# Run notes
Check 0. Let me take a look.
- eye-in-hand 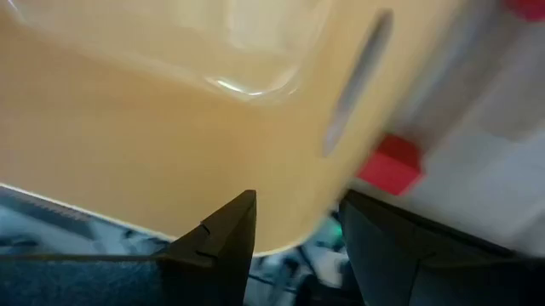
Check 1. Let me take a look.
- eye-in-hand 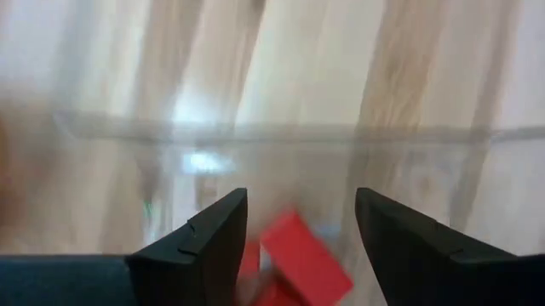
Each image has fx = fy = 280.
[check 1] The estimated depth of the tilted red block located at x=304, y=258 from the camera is 0.172 m.
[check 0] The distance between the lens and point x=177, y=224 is 0.140 m.
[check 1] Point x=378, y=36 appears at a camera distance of 0.204 m.
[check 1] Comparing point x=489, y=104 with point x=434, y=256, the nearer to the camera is point x=434, y=256.
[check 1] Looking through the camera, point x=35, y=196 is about 0.190 m away.
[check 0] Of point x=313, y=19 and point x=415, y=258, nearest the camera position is point x=415, y=258.
